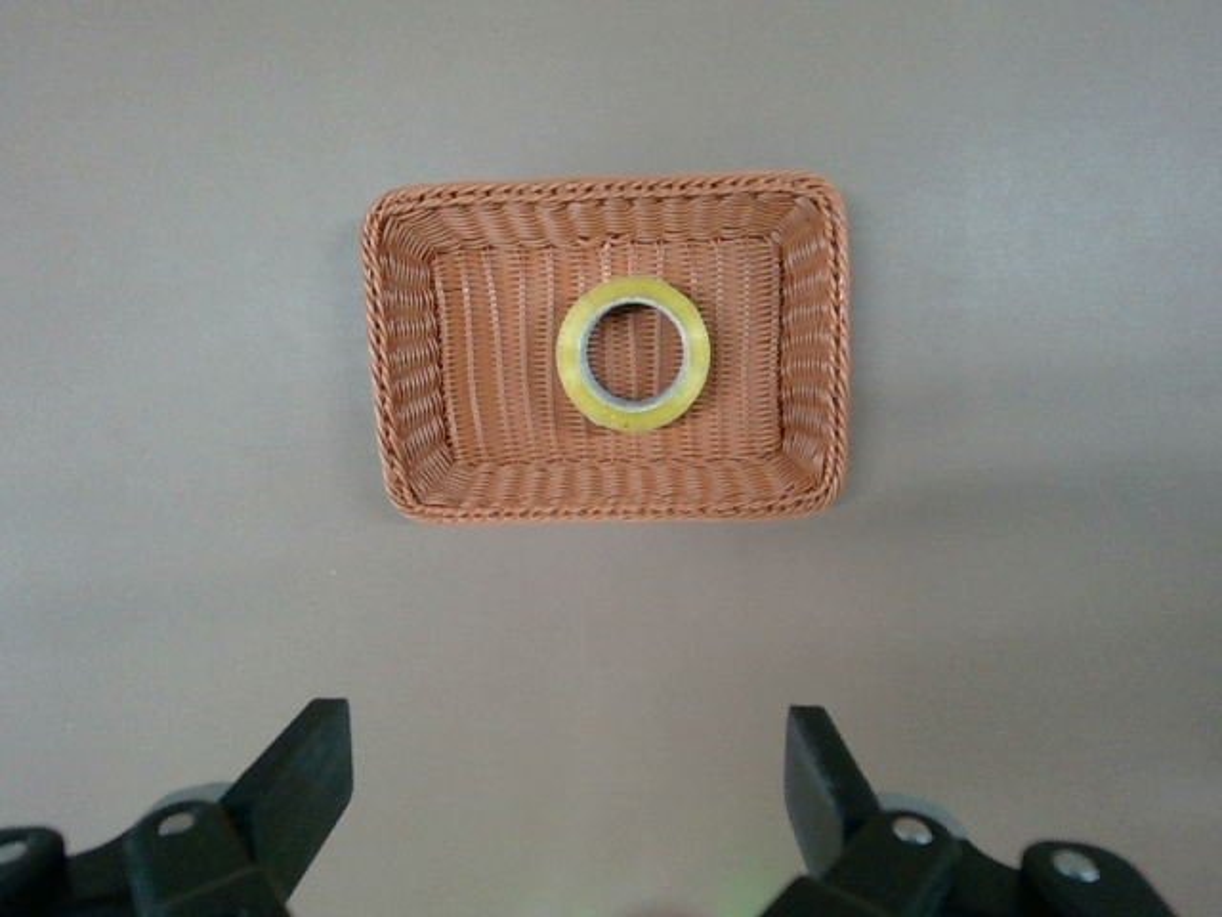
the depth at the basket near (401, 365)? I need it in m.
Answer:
0.566 m.
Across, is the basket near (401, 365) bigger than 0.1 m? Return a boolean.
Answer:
True
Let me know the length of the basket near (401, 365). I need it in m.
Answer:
0.348 m.
